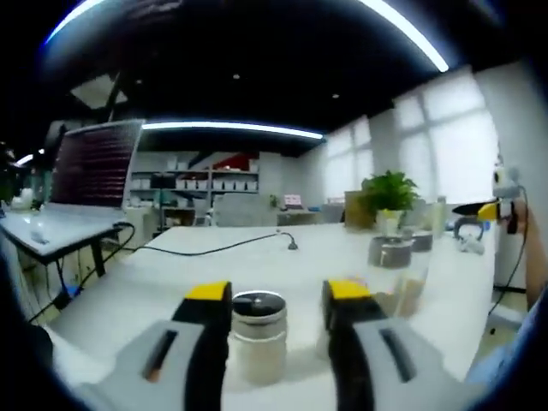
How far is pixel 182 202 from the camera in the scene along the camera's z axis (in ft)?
15.548

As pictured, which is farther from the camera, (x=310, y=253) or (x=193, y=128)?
(x=193, y=128)

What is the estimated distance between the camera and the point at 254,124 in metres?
3.481

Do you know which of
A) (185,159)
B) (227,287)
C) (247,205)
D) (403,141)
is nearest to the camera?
(227,287)

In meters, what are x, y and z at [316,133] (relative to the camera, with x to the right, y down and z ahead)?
(0.906, -1.694, 4.031)

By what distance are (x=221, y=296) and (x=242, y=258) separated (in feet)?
1.459

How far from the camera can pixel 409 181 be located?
33.15 inches

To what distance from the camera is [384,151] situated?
103.25 inches

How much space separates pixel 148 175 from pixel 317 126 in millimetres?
5034

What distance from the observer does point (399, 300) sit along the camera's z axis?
5.88 inches

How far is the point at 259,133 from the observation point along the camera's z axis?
4.908m

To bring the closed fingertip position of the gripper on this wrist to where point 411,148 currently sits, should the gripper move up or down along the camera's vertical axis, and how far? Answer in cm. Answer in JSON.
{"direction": "up", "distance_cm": 88.2}

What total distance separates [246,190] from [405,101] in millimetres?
4554

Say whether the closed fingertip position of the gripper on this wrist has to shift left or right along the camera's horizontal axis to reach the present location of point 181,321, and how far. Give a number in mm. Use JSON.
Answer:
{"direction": "left", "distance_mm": 40}

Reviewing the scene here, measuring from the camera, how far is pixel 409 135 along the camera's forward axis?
2069 millimetres

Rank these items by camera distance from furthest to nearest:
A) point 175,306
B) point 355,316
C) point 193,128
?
point 193,128 → point 175,306 → point 355,316

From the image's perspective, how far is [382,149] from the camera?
266.7cm

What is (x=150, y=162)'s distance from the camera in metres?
4.371

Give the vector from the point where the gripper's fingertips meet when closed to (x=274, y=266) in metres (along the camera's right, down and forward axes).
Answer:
(-0.009, 0.115, 0.321)

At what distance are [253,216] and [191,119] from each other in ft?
10.437

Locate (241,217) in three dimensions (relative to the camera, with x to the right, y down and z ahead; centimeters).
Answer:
(-34.4, 13.6, 163.5)

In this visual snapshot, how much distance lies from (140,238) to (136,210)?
54.4 cm

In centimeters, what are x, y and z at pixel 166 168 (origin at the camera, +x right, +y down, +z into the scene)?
(-337.6, -105.0, 454.1)

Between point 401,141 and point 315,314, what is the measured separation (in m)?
3.006

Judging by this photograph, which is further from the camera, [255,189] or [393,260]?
[255,189]

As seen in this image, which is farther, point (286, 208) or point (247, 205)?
point (286, 208)

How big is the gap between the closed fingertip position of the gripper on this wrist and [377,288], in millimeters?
118
